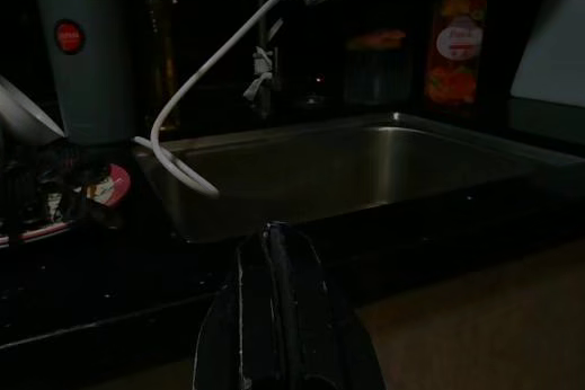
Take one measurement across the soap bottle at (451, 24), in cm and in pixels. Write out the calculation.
True span ≈ 8.3 cm
Edges: (433, 22), (482, 28)
Span in the image = √((482 - 433)² + (28 - 22)²) = 49 px
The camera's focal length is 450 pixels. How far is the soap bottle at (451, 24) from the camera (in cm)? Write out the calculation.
Distance from the camera = focal length × true span / span in the image = 450 × 8.3 / 49 = 76.2 cm
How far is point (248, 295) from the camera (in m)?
0.080
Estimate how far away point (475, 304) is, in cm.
43.3
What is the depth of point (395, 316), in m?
0.396
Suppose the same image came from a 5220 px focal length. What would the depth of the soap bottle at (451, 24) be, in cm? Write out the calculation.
Distance from the camera = focal length × true span / span in the image = 5220 × 8.3 / 49 = 884.2 cm
